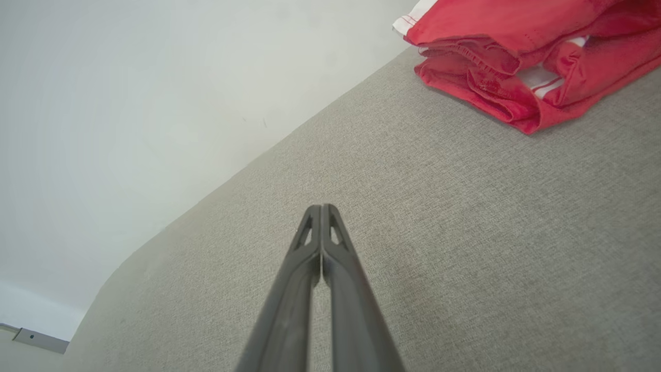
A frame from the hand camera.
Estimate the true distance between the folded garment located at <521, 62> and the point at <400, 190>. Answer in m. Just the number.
0.115
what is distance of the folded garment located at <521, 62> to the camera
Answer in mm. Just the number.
159
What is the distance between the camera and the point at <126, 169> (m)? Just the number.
0.649
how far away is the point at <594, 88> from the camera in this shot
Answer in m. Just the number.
0.148
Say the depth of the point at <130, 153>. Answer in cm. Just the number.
62.7
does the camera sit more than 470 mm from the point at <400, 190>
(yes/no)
no
